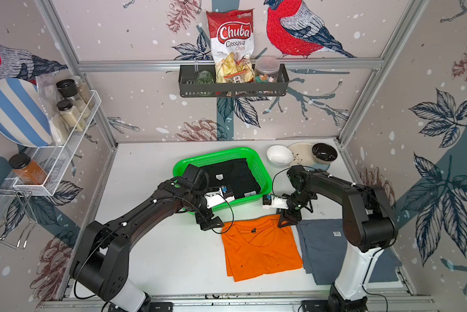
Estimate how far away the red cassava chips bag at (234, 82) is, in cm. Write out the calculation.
Real size ≈ 14.5 cm
Edge pixels: (215, 83), (253, 82)
Size in the image = sqrt((253 - 215)^2 + (83 - 82)^2) = 38 px
Focal length ≈ 240 px
Distance from the camera = focal length * real size / size in the image = 240 * 14.5 / 38 = 91.6 cm
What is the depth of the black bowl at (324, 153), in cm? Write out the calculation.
Real size ≈ 12.2 cm
Edge pixels: (311, 153), (337, 153)
Size in the image = 337 - 311 = 26 px
Distance from the camera = focal length * real size / size in the image = 240 * 12.2 / 26 = 112.6 cm
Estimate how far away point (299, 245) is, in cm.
88.6
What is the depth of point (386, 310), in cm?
70.7
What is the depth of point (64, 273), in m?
0.875
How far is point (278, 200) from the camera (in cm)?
86.8
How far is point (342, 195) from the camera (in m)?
0.556
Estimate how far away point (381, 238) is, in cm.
52.8
